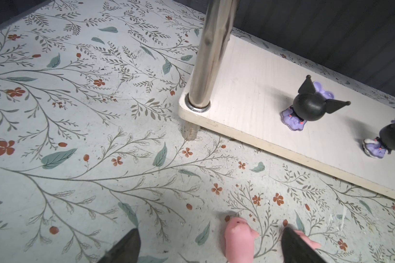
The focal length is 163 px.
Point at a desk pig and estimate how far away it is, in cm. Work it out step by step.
Position in the image: (237, 245)
Edges: (224, 241), (254, 249)
Apparent span = sqrt((254 - 224)^2 + (249 - 241)^2) = 31 px
Physical span ≈ 3.2 cm
Depth = focal length * physical span / apparent span = 163 * 3.2 / 31 = 16.8 cm
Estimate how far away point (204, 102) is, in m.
0.179
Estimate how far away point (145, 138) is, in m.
0.222
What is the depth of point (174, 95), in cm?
27.3
